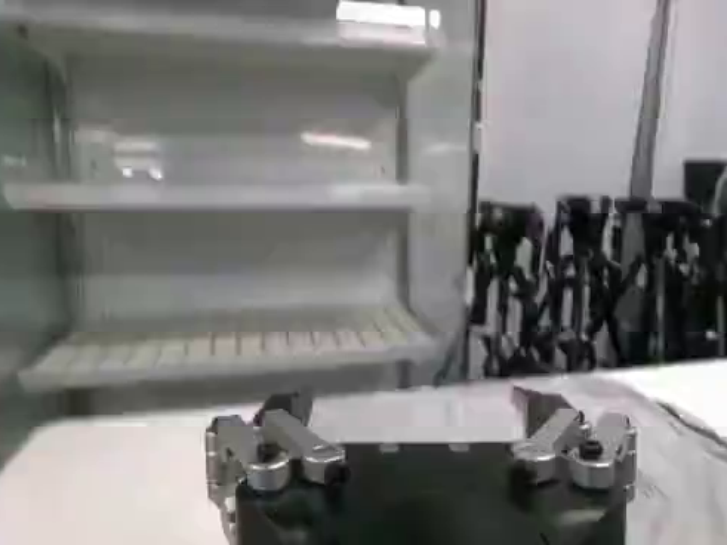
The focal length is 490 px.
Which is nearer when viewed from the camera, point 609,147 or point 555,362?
point 555,362

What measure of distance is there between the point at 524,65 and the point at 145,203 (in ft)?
4.420

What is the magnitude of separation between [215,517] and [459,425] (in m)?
0.335

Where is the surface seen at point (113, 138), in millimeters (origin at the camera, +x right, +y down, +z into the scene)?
(-656, -351, 1310)

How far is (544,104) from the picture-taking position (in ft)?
5.696

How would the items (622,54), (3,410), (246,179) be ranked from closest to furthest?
1. (3,410)
2. (246,179)
3. (622,54)

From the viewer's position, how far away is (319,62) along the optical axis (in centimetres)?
124.3

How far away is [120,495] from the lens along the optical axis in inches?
20.94

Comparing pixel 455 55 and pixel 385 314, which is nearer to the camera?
pixel 455 55

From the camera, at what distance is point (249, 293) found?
1439 millimetres

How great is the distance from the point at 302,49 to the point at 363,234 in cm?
55.3

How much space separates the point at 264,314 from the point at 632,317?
4.169ft

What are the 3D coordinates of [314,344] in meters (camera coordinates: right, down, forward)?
(-0.117, 0.173, 1.183)

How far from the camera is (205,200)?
1029mm

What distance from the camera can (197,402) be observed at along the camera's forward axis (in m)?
1.418

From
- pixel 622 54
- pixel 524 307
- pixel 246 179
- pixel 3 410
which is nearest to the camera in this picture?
pixel 3 410

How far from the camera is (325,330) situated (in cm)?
127.9

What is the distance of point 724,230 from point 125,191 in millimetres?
1712

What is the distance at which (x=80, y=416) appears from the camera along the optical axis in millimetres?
1346

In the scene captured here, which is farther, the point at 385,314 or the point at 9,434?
the point at 385,314

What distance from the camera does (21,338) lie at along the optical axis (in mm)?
1073

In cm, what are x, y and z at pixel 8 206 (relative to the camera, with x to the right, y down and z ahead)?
(-69.2, -12.8, 97.8)

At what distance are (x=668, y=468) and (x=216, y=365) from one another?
867 mm
